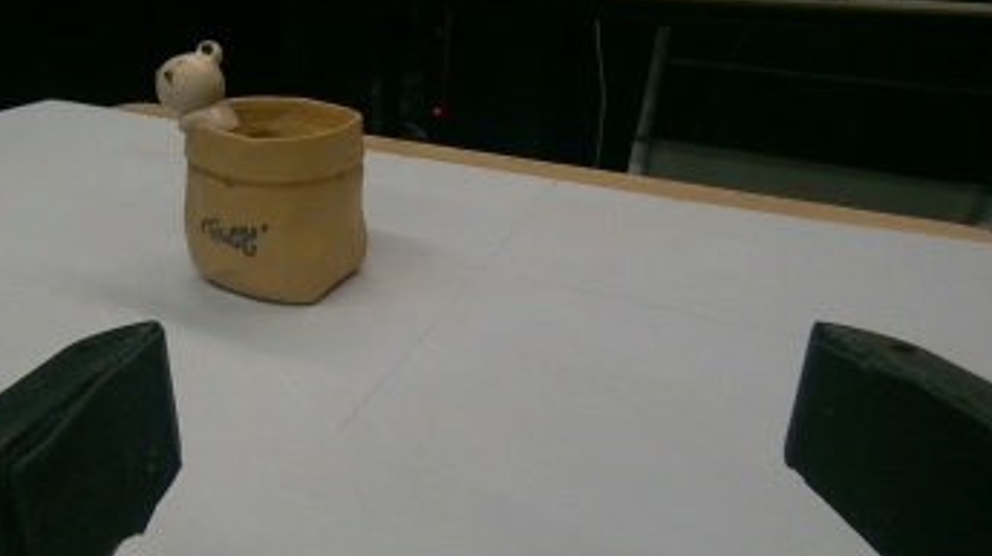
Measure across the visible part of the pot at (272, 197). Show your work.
Real size ≈ 9.6 cm
Opposite edges: (260, 96), (260, 298)
Size in pixels = 298 − 96 = 202 px
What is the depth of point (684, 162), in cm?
159.7
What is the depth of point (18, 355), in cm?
24.8
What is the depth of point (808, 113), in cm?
143.7
